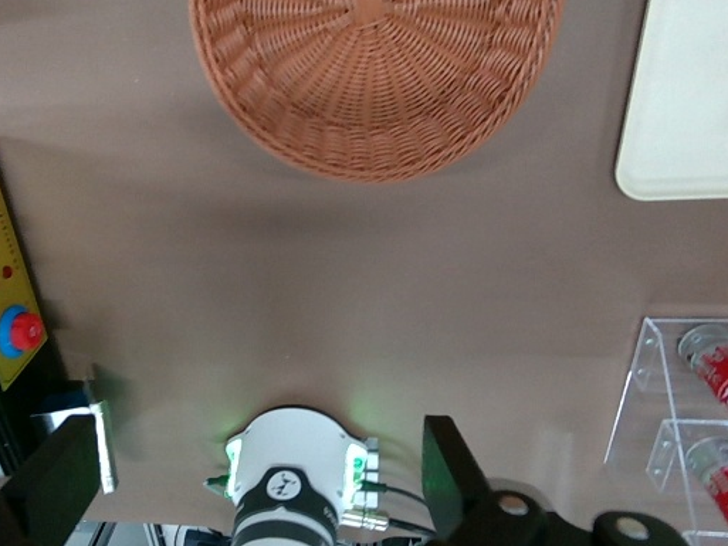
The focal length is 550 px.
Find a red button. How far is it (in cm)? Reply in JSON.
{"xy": [26, 331], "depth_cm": 60.9}
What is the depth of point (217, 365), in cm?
69.0
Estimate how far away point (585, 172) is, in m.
0.532
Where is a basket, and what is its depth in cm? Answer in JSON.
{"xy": [376, 27], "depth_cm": 47.6}
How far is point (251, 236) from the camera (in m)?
0.600
